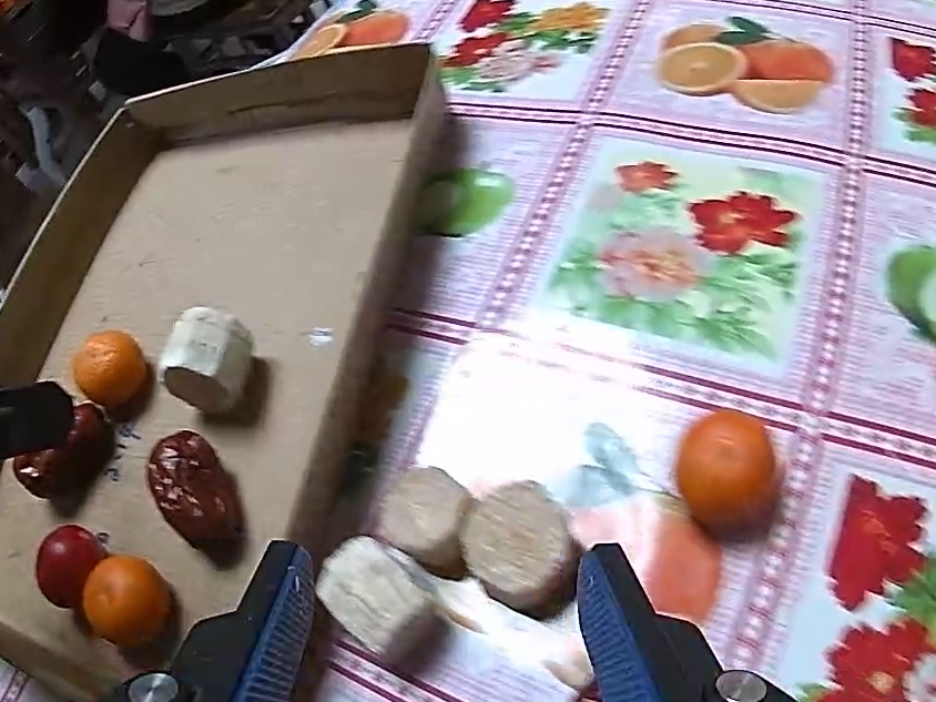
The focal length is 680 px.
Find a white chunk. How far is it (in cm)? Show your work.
Pixel: (425, 508)
Edges: (408, 554), (453, 481)
Size in the image = √((453 − 408)² + (554 − 481)²) = 86 px
Physical size ≈ 2.6 cm
Distance = focal length × physical size / size in the image = 680 × 2.6 / 86 = 20.6 cm
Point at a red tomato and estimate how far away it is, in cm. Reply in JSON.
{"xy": [68, 552], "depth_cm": 22.6}
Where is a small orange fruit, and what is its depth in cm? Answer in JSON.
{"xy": [111, 367], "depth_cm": 26.6}
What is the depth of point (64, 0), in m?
1.23
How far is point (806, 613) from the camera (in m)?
0.17
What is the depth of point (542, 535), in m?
0.19
